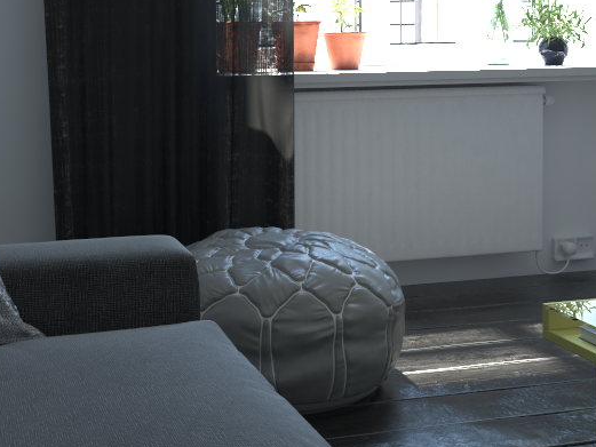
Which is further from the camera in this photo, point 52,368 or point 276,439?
point 52,368

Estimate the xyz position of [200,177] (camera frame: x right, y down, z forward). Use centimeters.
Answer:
(-30, -14, 314)

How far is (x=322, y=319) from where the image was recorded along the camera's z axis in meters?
2.40

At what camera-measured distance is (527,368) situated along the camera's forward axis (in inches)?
113

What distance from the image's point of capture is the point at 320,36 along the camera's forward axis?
384cm

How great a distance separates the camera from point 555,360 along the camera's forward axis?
115 inches

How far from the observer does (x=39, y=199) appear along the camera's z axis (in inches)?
122

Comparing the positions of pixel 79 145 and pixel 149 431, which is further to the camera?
pixel 79 145

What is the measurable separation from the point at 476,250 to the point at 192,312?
6.23 ft

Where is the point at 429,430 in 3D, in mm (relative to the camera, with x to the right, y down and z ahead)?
(291, 460, 2418)

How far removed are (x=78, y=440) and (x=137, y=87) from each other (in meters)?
1.83

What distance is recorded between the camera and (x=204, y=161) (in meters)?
3.12

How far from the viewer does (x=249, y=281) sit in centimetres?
243

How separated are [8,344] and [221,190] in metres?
1.42

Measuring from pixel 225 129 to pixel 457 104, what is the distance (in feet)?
2.99

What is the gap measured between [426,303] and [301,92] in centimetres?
81

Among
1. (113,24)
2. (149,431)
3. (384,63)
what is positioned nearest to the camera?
(149,431)

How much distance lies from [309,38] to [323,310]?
1.37 meters

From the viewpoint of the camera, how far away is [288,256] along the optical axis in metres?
2.50

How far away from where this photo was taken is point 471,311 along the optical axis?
3.40 m

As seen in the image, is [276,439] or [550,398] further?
[550,398]

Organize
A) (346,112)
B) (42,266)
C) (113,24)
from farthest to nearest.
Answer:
(346,112) → (113,24) → (42,266)

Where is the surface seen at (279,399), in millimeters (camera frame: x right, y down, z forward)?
(-30, 259, 1563)
